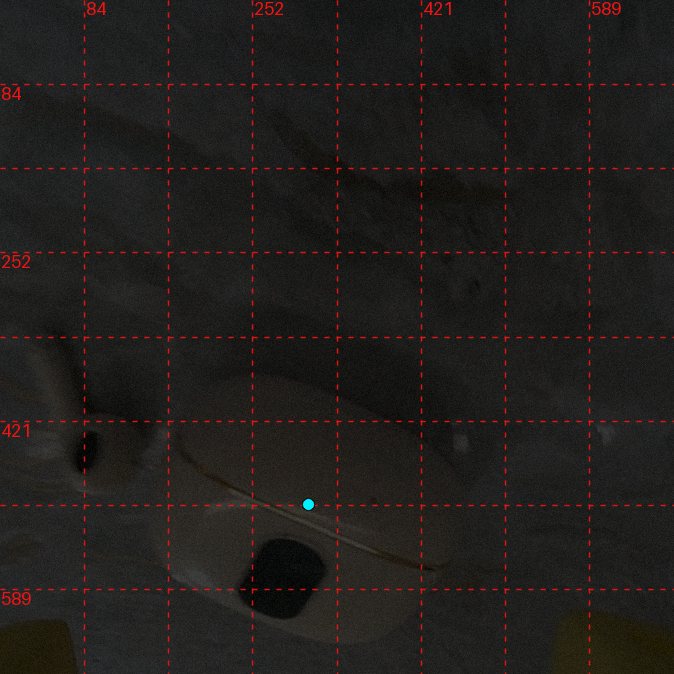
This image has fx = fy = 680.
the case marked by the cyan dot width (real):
50 millimetres
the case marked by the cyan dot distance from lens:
109 millimetres
